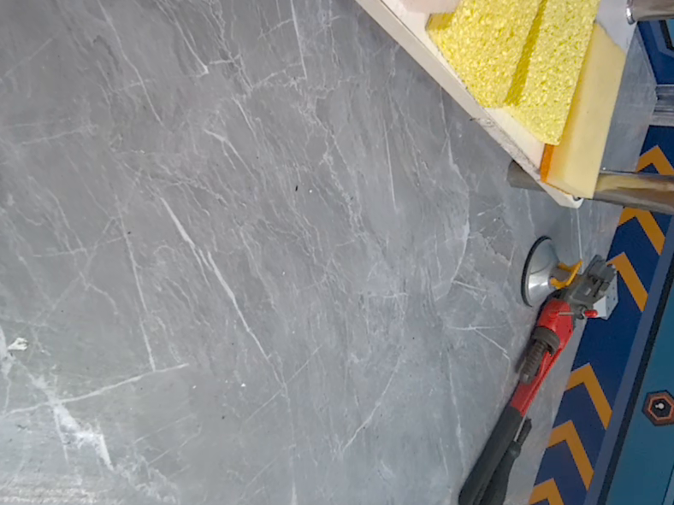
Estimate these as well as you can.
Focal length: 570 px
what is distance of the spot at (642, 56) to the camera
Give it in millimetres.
about 760 millimetres
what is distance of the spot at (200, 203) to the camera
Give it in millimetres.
about 314 millimetres
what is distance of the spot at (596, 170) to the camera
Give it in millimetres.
about 480 millimetres
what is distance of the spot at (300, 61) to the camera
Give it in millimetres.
about 345 millimetres
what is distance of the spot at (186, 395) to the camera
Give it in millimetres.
about 332 millimetres
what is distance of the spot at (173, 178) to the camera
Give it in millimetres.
about 299 millimetres
